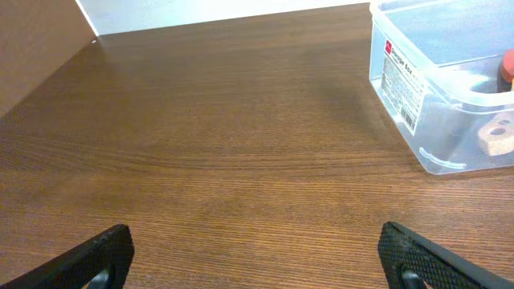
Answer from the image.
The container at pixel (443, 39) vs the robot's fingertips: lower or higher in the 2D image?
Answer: In the 2D image, the container at pixel (443, 39) appears higher than the robot's fingertips.
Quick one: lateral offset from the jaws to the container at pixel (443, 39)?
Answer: Just about 22.4 centimetres to the right.
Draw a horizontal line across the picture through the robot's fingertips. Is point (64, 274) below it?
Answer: Yes.
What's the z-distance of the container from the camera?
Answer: Somewhere near 31.0 centimetres.
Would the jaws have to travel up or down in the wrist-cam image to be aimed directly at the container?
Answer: Shift up.
